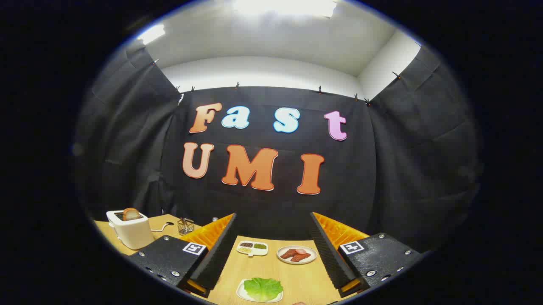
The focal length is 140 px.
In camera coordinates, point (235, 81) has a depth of 132.8 cm.
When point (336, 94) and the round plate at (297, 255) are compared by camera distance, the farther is point (336, 94).
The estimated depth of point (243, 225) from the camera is 83.4 cm.
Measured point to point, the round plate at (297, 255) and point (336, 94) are 151.0 cm apart.
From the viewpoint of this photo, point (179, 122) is 111.8 cm away.
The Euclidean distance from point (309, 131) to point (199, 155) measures 88.9 cm.
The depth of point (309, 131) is 99.7 cm.
